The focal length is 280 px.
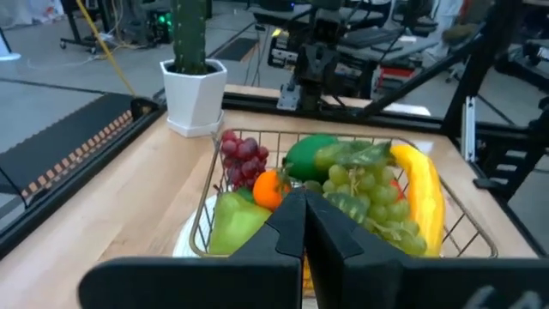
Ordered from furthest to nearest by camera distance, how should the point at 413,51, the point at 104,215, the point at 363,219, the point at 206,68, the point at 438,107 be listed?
the point at 438,107, the point at 413,51, the point at 206,68, the point at 104,215, the point at 363,219

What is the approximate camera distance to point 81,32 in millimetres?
4136

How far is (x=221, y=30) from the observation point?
204.25 inches

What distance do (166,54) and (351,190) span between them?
173.93 inches

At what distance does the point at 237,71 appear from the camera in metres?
3.484

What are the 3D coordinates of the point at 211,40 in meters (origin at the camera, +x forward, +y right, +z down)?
(4.632, -1.092, -1.948)

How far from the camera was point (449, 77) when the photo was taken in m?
3.885

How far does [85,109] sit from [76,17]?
8.600 ft

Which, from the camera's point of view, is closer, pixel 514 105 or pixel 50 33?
pixel 514 105

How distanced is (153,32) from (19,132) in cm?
303.2

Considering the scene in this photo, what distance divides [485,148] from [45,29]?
630.0 centimetres

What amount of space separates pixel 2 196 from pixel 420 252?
2.141 m

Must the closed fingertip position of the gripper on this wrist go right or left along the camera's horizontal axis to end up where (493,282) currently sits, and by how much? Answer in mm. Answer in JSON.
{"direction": "right", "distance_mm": 17}

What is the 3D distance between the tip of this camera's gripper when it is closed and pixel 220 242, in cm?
16.9

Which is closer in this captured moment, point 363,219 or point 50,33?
point 363,219

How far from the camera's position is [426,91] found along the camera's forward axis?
11.024 ft

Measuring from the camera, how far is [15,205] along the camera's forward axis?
150.7cm

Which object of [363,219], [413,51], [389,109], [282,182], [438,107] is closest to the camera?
[363,219]

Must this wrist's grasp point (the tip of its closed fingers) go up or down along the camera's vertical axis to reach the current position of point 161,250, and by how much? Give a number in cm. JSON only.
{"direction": "down", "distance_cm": 10.7}

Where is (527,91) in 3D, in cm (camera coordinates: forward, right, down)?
(358.6, 328.1, -85.8)

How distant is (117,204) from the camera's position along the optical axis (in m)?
0.434

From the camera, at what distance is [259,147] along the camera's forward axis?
365 millimetres

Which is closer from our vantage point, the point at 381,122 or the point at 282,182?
the point at 282,182

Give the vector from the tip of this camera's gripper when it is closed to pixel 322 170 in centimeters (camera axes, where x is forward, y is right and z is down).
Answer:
(18.6, 3.8, -0.5)

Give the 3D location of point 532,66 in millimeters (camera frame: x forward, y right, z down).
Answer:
(767, 713, -253)

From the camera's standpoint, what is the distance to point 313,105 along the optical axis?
720 mm

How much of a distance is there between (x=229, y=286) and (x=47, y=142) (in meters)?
2.592
